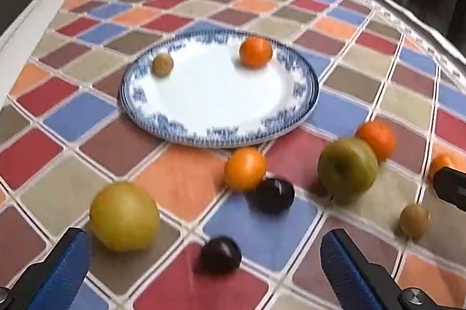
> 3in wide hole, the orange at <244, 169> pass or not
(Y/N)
Y
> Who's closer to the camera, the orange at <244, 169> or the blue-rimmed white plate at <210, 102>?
the orange
